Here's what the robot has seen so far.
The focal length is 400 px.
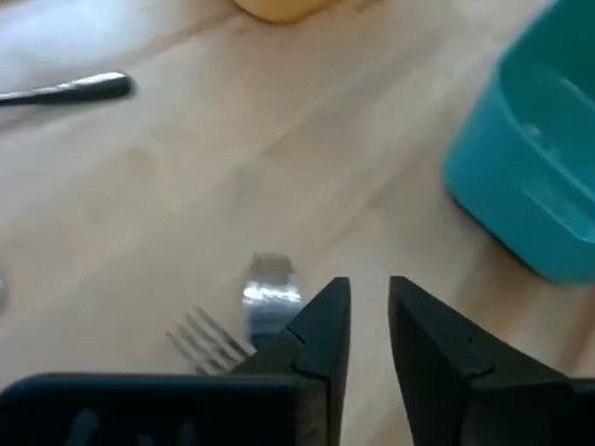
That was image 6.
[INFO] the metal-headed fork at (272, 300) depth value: 194 mm
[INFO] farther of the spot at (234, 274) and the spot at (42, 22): the spot at (42, 22)
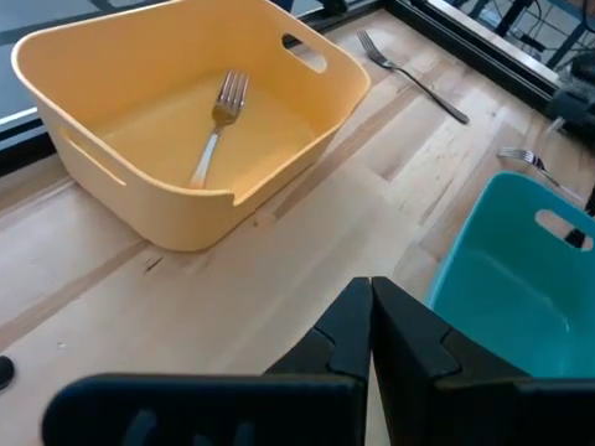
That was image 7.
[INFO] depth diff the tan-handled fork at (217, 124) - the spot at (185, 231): 109 mm
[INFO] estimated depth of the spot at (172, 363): 222 mm
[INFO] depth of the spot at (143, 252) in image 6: 199 mm
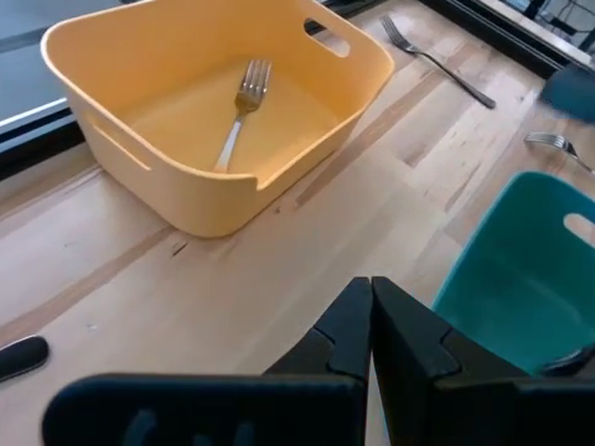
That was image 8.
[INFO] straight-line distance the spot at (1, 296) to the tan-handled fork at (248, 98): 220 mm
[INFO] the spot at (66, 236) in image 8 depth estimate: 246 mm
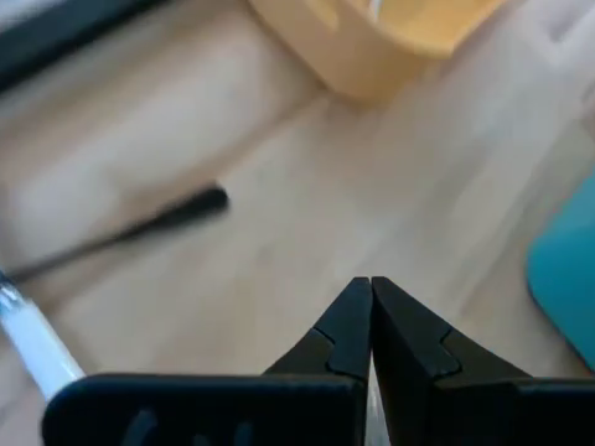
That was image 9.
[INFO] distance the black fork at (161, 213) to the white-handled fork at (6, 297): 71 mm
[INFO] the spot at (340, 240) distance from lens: 225 mm
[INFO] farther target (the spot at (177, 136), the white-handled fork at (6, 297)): the spot at (177, 136)
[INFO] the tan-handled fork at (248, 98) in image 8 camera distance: 345 mm
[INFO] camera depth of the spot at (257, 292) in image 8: 250 mm
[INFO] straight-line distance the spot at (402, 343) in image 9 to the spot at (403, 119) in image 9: 208 mm
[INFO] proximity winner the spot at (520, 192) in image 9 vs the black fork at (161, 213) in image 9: the black fork at (161, 213) in image 9
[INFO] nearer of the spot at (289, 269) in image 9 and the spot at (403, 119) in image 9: the spot at (289, 269) in image 9
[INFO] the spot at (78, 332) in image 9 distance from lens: 189 mm
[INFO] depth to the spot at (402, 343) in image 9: 71 mm
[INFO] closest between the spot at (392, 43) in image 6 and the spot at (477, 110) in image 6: the spot at (477, 110) in image 6
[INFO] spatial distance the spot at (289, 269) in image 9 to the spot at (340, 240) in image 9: 33 mm
